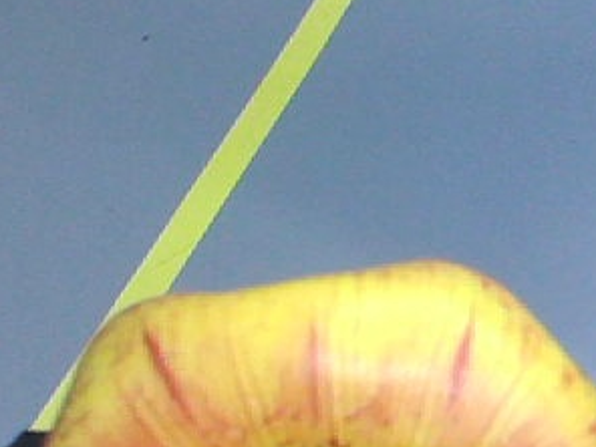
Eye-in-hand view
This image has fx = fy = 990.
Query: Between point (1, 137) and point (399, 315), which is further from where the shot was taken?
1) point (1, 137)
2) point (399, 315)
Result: 1) point (1, 137)
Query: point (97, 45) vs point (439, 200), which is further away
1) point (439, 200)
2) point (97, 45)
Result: 2) point (97, 45)
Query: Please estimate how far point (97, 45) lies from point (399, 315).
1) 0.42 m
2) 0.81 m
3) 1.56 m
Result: 3) 1.56 m
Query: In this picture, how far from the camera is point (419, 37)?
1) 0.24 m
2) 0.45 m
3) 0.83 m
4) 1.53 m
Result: 4) 1.53 m
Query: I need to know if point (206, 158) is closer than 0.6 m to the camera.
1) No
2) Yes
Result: 1) No
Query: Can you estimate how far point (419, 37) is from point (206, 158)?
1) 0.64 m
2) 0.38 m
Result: 2) 0.38 m
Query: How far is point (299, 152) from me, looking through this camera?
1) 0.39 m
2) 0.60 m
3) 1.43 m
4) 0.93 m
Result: 3) 1.43 m
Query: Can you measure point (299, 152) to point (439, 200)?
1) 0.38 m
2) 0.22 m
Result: 2) 0.22 m
